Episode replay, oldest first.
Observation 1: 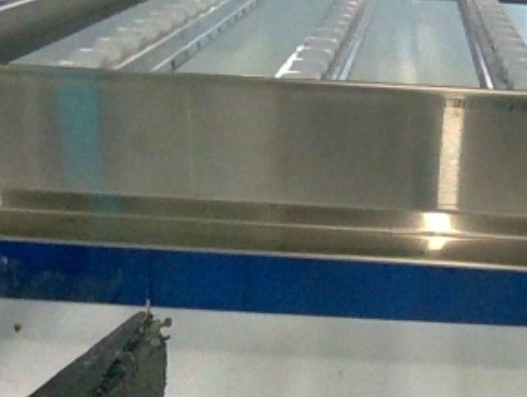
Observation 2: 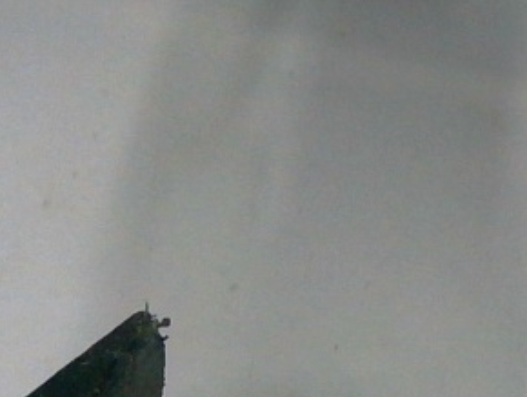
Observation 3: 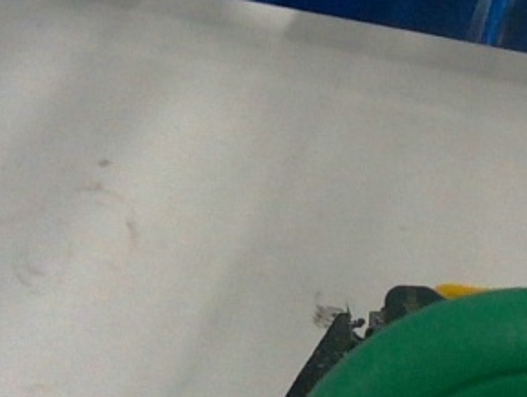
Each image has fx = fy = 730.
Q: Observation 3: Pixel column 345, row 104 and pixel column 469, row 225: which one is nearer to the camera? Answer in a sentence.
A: Of pixel column 469, row 225 and pixel column 345, row 104, the one nearer the lens is pixel column 469, row 225.
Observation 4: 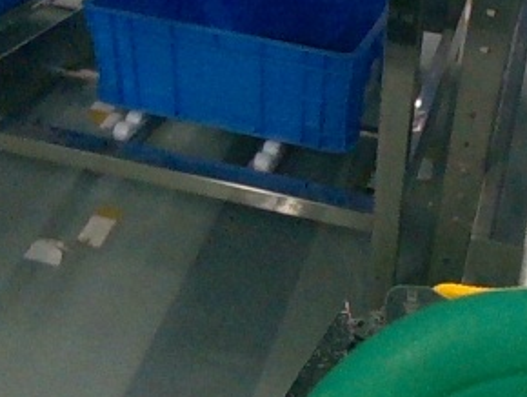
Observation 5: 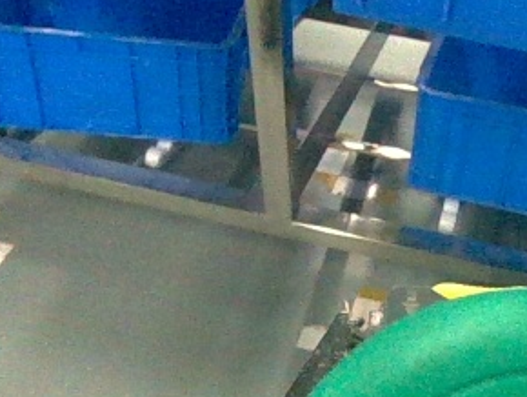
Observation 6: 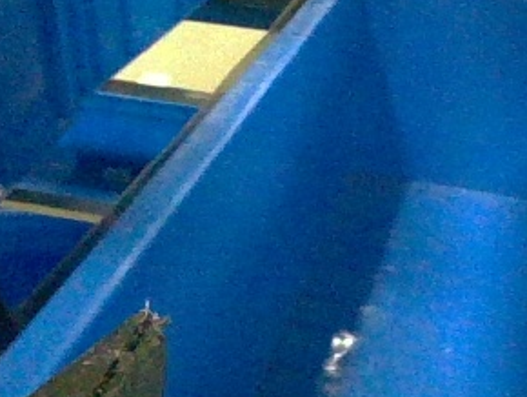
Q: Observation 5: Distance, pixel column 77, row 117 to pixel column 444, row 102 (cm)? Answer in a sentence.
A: A straight line from pixel column 77, row 117 to pixel column 444, row 102 would be 54.5 cm long.
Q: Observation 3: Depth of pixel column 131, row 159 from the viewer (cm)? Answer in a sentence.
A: The z-distance from the camera to pixel column 131, row 159 is 42.4 cm.
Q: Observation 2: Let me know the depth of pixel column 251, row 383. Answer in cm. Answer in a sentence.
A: The distance from the camera to pixel column 251, row 383 is 21.7 cm.
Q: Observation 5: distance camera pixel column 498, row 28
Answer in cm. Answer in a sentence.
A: The camera is separated from pixel column 498, row 28 by 51.6 cm.
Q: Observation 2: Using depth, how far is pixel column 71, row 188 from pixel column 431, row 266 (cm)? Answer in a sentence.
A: Pixel column 71, row 188 and pixel column 431, row 266 are 11.7 cm apart.
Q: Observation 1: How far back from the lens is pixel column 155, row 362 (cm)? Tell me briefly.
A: Pixel column 155, row 362 sits 10.3 cm from the camera.
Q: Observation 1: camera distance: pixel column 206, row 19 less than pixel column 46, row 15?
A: nope
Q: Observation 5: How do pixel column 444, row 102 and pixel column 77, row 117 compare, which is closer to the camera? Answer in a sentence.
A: Of pixel column 444, row 102 and pixel column 77, row 117, the camera is closer to pixel column 444, row 102.
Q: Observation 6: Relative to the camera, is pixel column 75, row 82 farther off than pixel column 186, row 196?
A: yep
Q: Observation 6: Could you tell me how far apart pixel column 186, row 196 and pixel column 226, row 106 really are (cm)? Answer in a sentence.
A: The estimated distance from pixel column 226, row 106 to pixel column 186, row 196 is 7.2 cm.
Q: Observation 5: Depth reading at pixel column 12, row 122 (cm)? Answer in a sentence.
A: The distance from the camera to pixel column 12, row 122 comes out to 115.7 cm.
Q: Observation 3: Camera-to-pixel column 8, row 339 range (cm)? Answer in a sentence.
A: The camera sees pixel column 8, row 339 at a depth of 34.8 cm.
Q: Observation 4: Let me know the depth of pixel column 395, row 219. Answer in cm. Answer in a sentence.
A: The distance from the camera to pixel column 395, row 219 is 101.0 cm.
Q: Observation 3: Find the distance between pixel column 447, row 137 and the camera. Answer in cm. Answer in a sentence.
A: Pixel column 447, row 137 appears at a camera distance of 41.8 cm.
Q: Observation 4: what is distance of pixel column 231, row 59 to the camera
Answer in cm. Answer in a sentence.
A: From the lens, pixel column 231, row 59 is about 109.2 cm away.
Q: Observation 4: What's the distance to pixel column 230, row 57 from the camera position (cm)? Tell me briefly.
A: The depth at pixel column 230, row 57 is 109.0 cm.
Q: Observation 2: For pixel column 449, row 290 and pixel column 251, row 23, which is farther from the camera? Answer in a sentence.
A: Checking pixel column 449, row 290 against pixel column 251, row 23, the farther from the camera turns out to be pixel column 251, row 23.
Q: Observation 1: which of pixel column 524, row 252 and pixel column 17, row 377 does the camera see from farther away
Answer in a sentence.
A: Of pixel column 524, row 252 and pixel column 17, row 377, the one farther from the camera is pixel column 17, row 377.
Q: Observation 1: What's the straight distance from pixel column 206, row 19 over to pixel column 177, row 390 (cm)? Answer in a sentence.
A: The distance of pixel column 206, row 19 from pixel column 177, row 390 is about 42.1 cm.
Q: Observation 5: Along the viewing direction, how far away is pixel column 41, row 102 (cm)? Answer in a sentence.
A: Along the camera's viewing axis, pixel column 41, row 102 is 113.3 cm out.
